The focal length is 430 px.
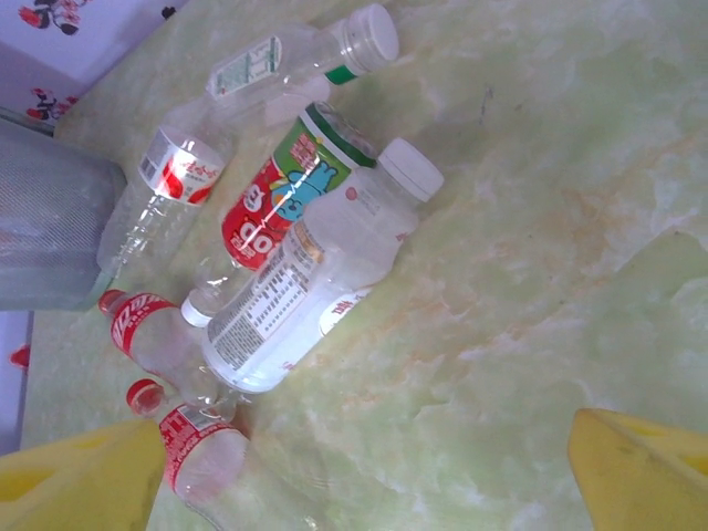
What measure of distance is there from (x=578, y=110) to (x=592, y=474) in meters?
0.220

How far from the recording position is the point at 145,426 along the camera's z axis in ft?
0.280

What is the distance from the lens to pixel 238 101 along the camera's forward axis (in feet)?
1.136

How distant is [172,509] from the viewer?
403 mm

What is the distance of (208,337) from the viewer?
29.9 centimetres

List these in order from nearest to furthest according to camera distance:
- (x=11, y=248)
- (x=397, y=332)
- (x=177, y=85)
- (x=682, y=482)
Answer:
(x=682, y=482)
(x=397, y=332)
(x=11, y=248)
(x=177, y=85)

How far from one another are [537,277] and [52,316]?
685 mm

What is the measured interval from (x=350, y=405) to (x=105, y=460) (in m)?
0.243

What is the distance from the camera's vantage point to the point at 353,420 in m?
0.300

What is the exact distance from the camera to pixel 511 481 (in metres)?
0.234

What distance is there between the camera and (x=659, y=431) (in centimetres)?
7.6

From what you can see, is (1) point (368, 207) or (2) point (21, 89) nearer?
(1) point (368, 207)

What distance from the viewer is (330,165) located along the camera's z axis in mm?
281

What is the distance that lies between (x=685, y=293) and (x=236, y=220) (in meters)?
0.271

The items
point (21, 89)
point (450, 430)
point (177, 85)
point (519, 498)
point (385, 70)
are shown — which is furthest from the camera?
point (21, 89)

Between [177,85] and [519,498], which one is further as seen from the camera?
[177,85]

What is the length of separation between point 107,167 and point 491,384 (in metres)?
0.541

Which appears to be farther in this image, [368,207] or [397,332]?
[397,332]

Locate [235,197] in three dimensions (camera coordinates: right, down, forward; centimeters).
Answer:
(-11.8, -6.7, 41.7)

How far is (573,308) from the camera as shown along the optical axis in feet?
0.753

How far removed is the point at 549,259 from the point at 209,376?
0.248 m

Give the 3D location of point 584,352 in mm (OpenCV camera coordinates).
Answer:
(119, 45, 223)

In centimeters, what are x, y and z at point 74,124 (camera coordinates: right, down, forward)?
(-46.6, -23.4, 70.3)
